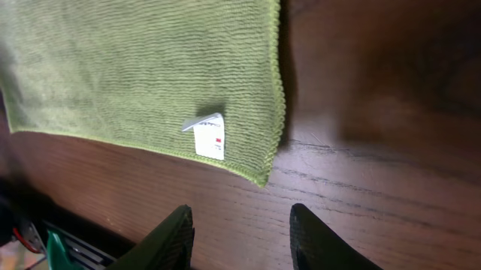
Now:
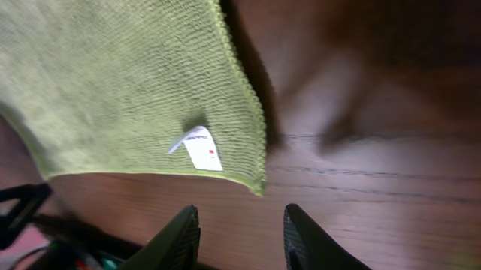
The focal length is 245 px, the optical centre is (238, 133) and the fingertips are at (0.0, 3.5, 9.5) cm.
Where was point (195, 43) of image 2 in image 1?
[241, 38]
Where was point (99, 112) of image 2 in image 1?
[111, 76]
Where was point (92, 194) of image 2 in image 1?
[61, 159]
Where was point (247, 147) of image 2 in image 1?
[257, 142]
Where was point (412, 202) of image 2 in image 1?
[386, 220]
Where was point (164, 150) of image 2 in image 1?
[167, 129]
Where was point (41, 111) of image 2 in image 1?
[39, 59]
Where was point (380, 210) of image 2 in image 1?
[356, 222]
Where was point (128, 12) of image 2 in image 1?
out of view
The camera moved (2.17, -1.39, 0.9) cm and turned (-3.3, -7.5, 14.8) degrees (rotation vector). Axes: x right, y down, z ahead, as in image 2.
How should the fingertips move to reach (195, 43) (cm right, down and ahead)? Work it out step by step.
Same point in image 1: (241, 38)
Lens distortion: small
Corrected for the turn = (241, 38) rotated by (3.3, 7.5, -14.8) degrees = (246, 19)
Disparity in x = 246 − 195 = 51 px
Pixels from centre = 246 − 238 = 8 px
Depth = (focal length × move right − pixels from centre × move ahead) / disparity = (245 × 2.17 − 8 × 0.9) / 51 = (531.65 − 7.2) / 51 = 524.45 / 51 = 10.3 cm
Right of the camera = (x − centre x) × depth / focal length = (195 − 238) × 10.3 / 245 = -1.8 cm
Down from the camera = (y − centre y) × depth / focal length = (43 − 133) × 10.3 / 245 = -3.8 cm
Offset = (right, down, depth) − fingertips = (-1.8, -3.8, 10.3) − (0.0, 3.5, 9.5) = (-1.8, -7.3, 0.8) cm
Would closing now pinch that exact spot? no
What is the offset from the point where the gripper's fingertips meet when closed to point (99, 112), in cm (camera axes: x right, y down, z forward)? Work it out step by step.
Same point in image 1: (111, 76)
Lens distortion: small
Corrected for the turn = (111, 76) rotated by (3.3, 7.5, -14.8) degrees = (137, 94)
Disparity in x = 137 − 99 = 38 px
Pixels from centre = 137 − 238 = -101 px
Depth = (focal length × move right − pixels from centre × move ahead) / disparity = (245 × 2.17 − (-101) × 0.9) / 38 = (531.65 − (-90.9)) / 38 = 622.55 / 38 = 16.4 cm
Right of the camera = (x − centre x) × depth / focal length = (99 − 238) × 16.4 / 245 = -9.3 cm
Down from the camera = (y − centre y) × depth / focal length = (112 − 133) × 16.4 / 245 = -1.4 cm
Offset = (right, down, depth) − fingertips = (-9.3, -1.4, 16.4) − (0.0, 3.5, 9.5) = (-9.3, -4.9, 6.9) cm
Would closing now pinch that exact spot? no
